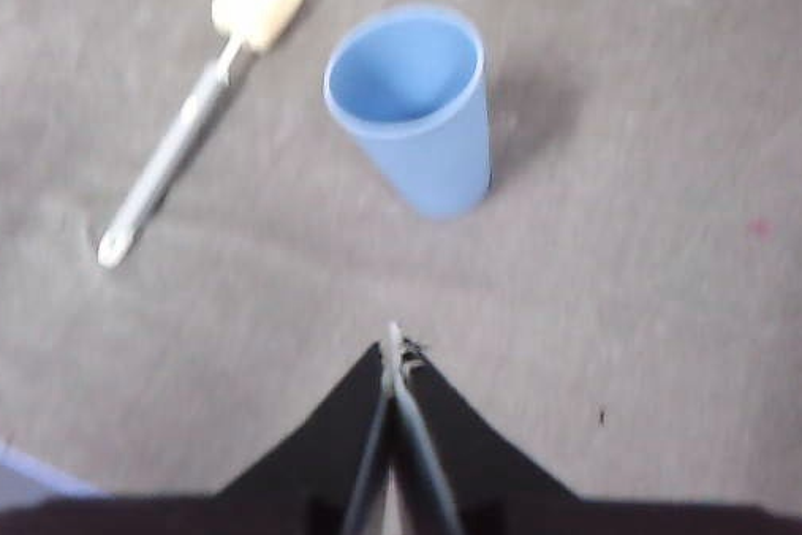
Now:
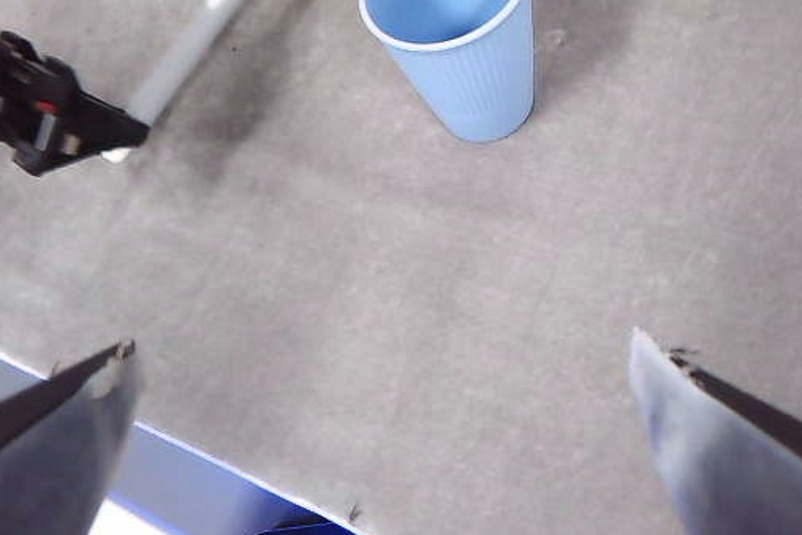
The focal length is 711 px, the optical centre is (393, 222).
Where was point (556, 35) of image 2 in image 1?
[510, 119]
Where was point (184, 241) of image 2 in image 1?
[146, 315]
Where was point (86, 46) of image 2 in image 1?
[56, 126]
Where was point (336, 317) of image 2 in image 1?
[299, 390]
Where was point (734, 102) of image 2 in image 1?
[676, 181]
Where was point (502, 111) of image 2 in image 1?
[461, 188]
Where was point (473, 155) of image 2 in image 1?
[434, 230]
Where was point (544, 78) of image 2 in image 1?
[500, 158]
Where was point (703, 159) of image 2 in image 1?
[649, 234]
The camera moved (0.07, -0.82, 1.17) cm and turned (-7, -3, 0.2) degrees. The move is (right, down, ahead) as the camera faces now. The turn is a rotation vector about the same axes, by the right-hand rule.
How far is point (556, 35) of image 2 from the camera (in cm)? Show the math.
Match in image 1: (510, 119)
Lens distortion: small
Corrected for the turn = (510, 119) rotated by (7, 3, -0.2) degrees = (552, 26)
Parallax in y = 26 - 35 = -9 px, too small to triangulate
Depth by eye ~ 42.9 cm
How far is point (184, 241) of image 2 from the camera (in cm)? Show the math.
Match in image 1: (146, 315)
Lens distortion: small
Corrected for the turn = (146, 315) rotated by (7, 3, -0.2) degrees = (189, 228)
Parallax in y = 228 - 241 = -13 px
Pixels from centre = 228 - 222 = 6 px
Depth = (focal length * move down - pixels from centre * move ahead) / parallax = (711 * (-0.82) - 6 * 1.17) / (-13) = (-583.02 - 7.02) / (-13) = -590.04 / (-13) = 45.4 cm
